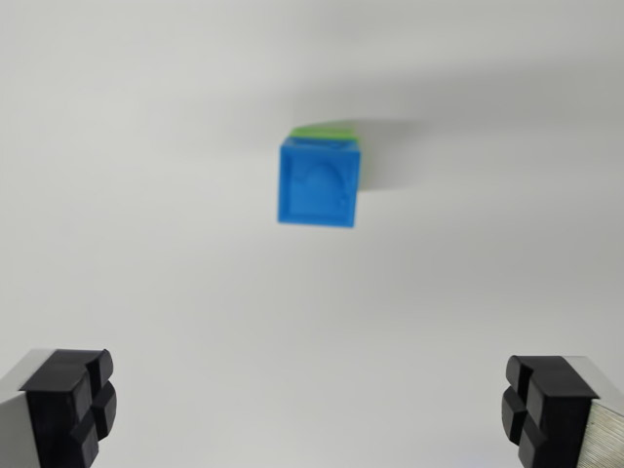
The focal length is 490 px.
How far from the surface at [542, 329] is the surface at [567, 124]?
19.3 centimetres
Can you tell me which is farther away, the surface at [453, 61] or the surface at [61, 320]?
the surface at [61, 320]
Work out whether the surface at [197, 347] or the surface at [2, 105] is the more distant one.
the surface at [197, 347]
From the viewpoint of this shot, is the surface at [567, 124] under 18 centimetres away?
no
From this vantage point, how far off is the surface at [542, 329]?
48.0 centimetres
What's the depth of the surface at [454, 56] in this frame?
40.9 centimetres
Find the distance between the surface at [197, 347] and the surface at [454, 56].
35.7 centimetres
